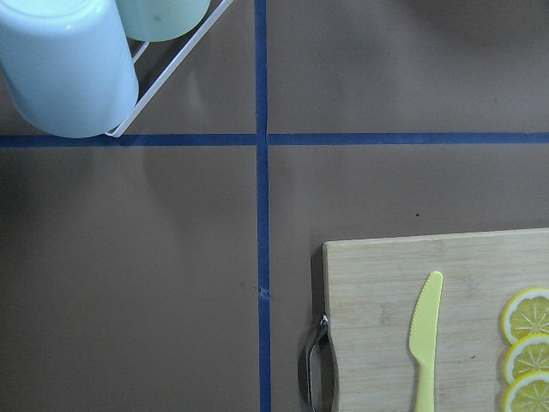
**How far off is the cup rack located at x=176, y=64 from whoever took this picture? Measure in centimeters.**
33.6

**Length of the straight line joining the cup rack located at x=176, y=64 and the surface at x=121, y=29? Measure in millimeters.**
122

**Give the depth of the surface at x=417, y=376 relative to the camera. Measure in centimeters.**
34.6

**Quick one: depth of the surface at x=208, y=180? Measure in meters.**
0.343

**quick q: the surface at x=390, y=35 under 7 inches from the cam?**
no

